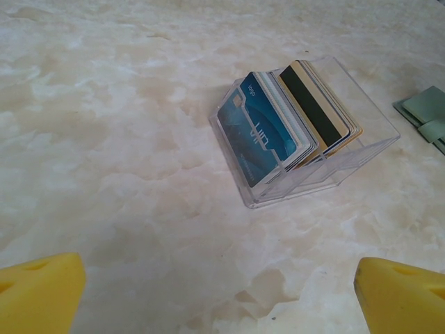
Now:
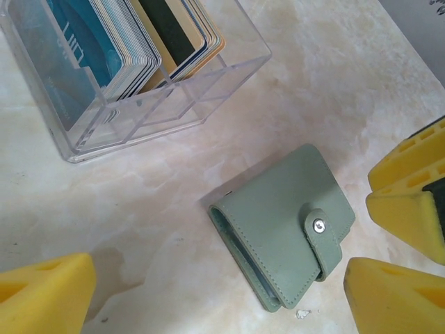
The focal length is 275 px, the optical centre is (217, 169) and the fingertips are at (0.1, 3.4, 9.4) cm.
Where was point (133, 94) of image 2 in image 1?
[296, 165]
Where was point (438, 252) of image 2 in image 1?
out of view
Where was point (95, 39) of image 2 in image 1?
[278, 133]
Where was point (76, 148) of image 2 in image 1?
[256, 199]
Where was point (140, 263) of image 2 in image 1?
[296, 284]
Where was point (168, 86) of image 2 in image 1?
[322, 160]
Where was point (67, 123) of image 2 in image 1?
[252, 182]
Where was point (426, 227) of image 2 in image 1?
out of view
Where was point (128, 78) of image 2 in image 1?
[297, 156]
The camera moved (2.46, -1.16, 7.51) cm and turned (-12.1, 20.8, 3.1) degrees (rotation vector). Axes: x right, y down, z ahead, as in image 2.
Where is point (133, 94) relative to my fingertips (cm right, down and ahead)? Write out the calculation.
In image 1: (296, 165)
Lens distortion: small
With the camera's turn undone = (296, 165) rotated by (12.1, -20.8, -3.1) degrees = (193, 105)
Disparity in x = 193 - 133 = 60 px
Pixels from centre = 193 - 217 = -24 px
Depth = (focal length * move right - pixels from centre * move ahead) / disparity = (275 * 2.46 - (-24) * 7.51) / 60 = (676.5 - (-180.24)) / 60 = 856.74 / 60 = 14.3 cm
Right of the camera = (x - centre x) * depth / focal length = (133 - 217) * 14.3 / 275 = -4.4 cm
Down from the camera = (y - centre y) * depth / focal length = (94 - 169) * 14.3 / 275 = -3.9 cm
Offset = (right, down, depth) - fingertips = (-4.4, -3.9, 14.3) - (0.1, 3.4, 9.4) = (-4.5, -7.3, 4.9) cm
Is that point where the fingertips would close? no
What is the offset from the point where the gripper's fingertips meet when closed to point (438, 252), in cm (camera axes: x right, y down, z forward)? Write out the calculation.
In image 1: out of view, so can't triangulate
Estimated depth: about 11.4 cm
Right of the camera: about 9.3 cm
Down from the camera: about 3.5 cm
Offset = (right, down, depth) - fingertips = (9.3, 3.5, 11.4) - (0.1, 3.4, 9.4) = (9.2, 0.1, 2.0) cm
Is that point where the fingertips would close? no
